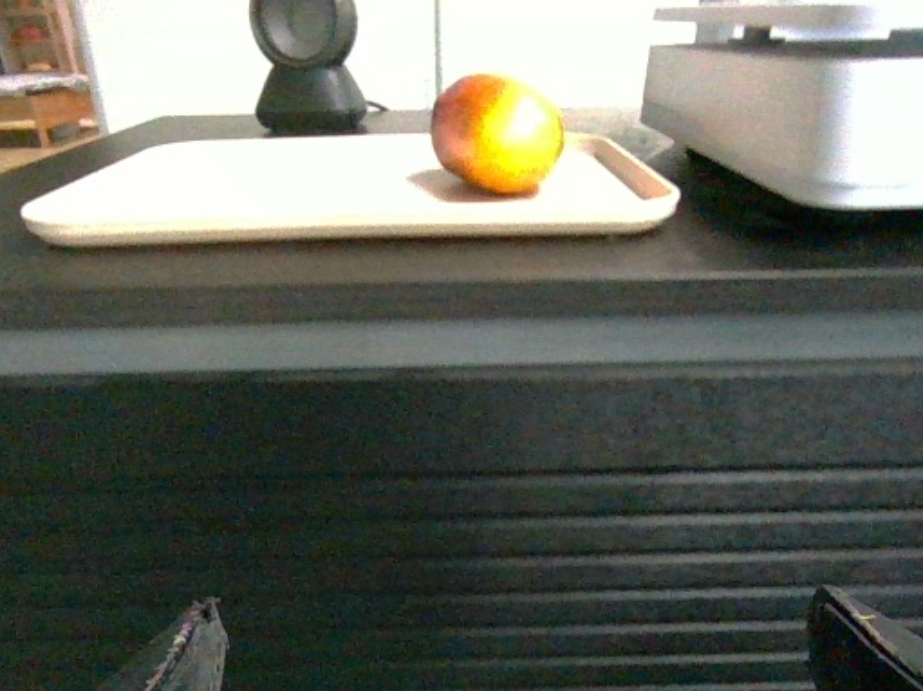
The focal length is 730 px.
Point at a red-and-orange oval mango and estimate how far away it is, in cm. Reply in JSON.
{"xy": [497, 132], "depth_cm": 36.1}
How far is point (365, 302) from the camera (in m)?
0.28
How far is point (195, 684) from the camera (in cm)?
8.2
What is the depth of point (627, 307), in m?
0.28
